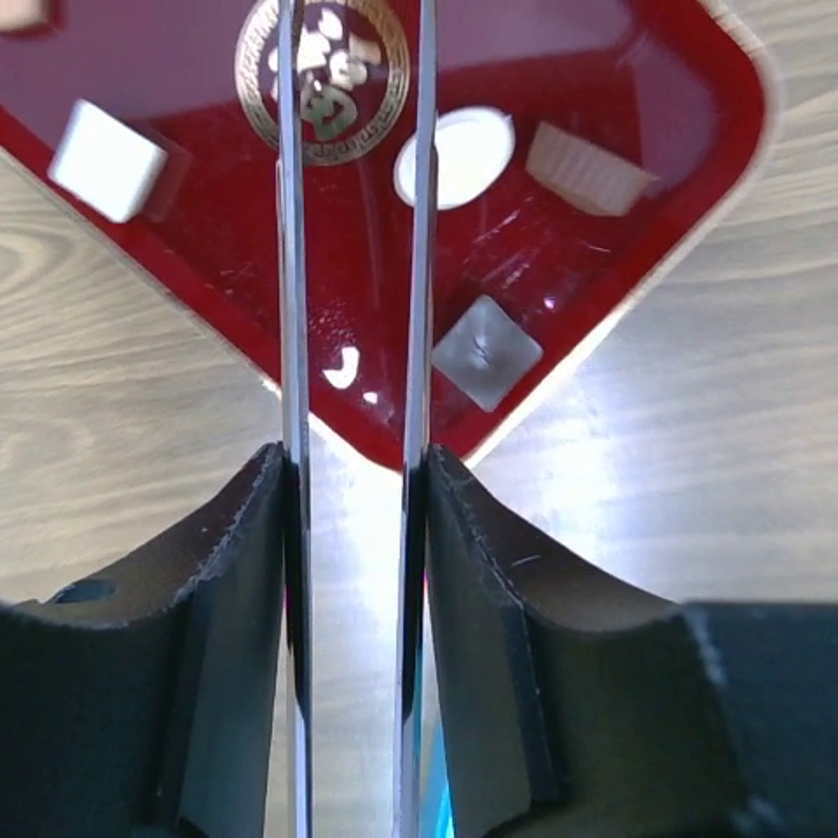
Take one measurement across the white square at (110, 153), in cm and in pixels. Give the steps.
Physical span ≈ 2.9 cm
Edge pixels: (81, 200), (127, 126)
Span in the image = sqrt((127 - 81)^2 + (200 - 126)^2) = 87 px
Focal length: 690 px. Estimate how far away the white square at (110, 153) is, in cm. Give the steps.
Distance from the camera = focal length * physical span / span in the image = 690 * 2.9 / 87 = 23.0 cm
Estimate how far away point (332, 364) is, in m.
0.248
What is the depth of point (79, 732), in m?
0.047
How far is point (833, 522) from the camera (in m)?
0.243
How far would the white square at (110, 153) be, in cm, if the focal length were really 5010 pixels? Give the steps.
Distance from the camera = focal length * physical span / span in the image = 5010 * 2.9 / 87 = 167.0 cm
